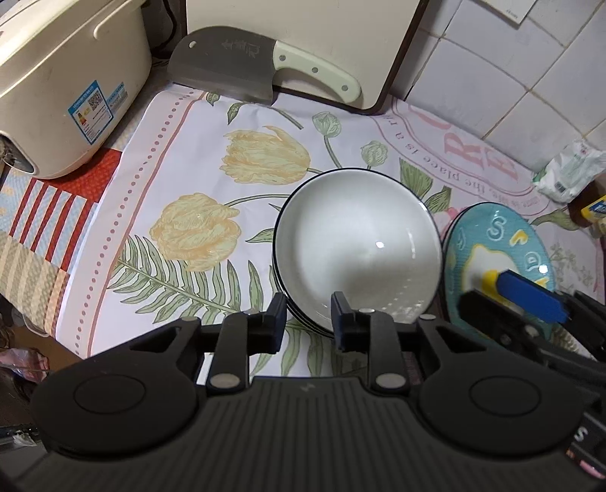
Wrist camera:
deeper of the spot at [250, 56] and the spot at [410, 140]: the spot at [410, 140]
depth at the spot at [531, 195]: 36 centimetres
depth at the spot at [185, 123]: 30 centimetres
the spot at [360, 257] vs the spot at [325, 136] farther: the spot at [325, 136]
the spot at [383, 437] range from camera: 4 centimetres
